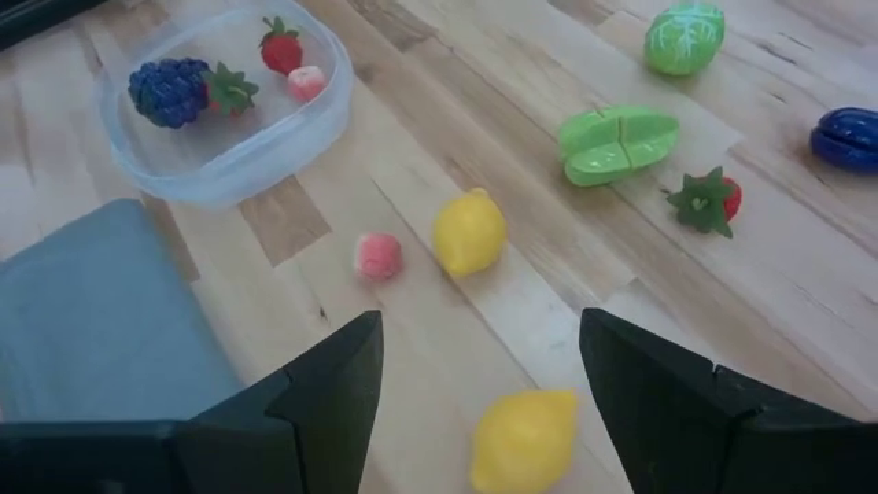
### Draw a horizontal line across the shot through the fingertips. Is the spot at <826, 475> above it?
no

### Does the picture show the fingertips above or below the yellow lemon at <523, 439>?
above

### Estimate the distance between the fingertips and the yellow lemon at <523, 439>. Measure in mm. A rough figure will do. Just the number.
115

